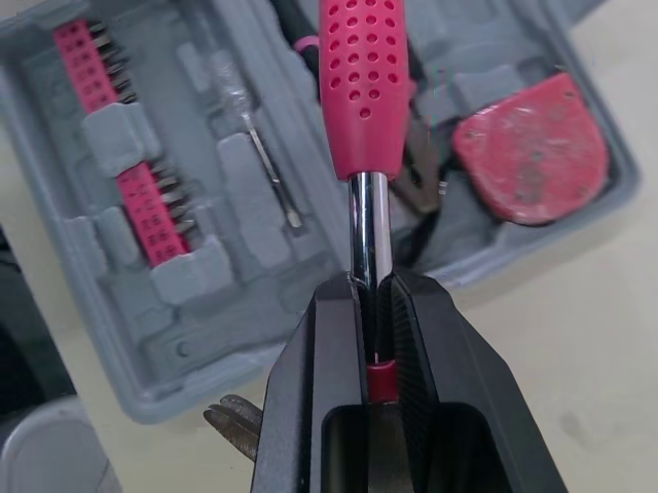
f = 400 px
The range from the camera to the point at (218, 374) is 7 inches.
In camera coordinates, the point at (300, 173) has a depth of 7 inches.
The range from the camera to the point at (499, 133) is 7 inches.
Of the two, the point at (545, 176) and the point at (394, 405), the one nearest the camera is the point at (394, 405).
